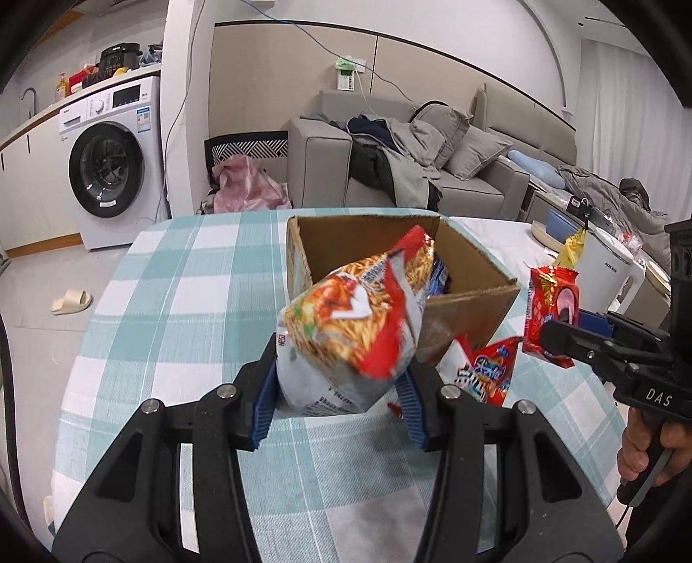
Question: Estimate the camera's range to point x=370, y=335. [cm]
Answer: Around 7.6 centimeters.

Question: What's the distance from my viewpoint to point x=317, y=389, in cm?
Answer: Around 8.4 centimeters.

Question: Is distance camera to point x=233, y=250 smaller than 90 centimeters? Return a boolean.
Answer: True

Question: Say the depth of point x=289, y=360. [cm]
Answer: Around 8.7 centimeters.

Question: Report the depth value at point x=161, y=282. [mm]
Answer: Around 361 millimeters.

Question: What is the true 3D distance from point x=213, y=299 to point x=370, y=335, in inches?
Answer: Around 13.1 inches.

